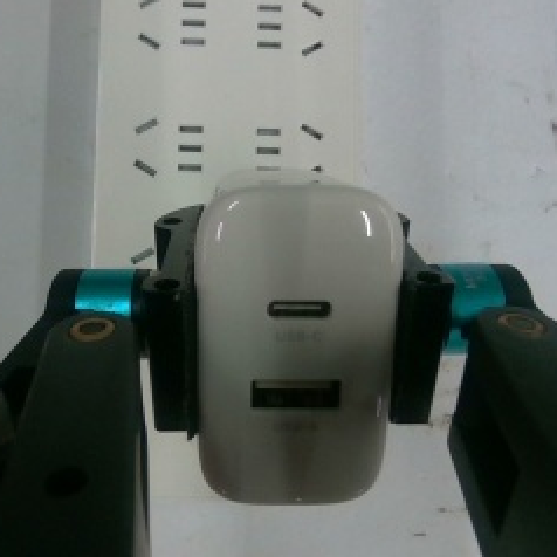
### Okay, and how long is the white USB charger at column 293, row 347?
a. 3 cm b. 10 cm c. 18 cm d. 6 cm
d

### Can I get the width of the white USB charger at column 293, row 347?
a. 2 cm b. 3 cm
b

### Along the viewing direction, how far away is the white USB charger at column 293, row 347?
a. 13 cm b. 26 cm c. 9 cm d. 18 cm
c

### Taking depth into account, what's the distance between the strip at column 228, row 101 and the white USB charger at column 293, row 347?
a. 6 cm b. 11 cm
b

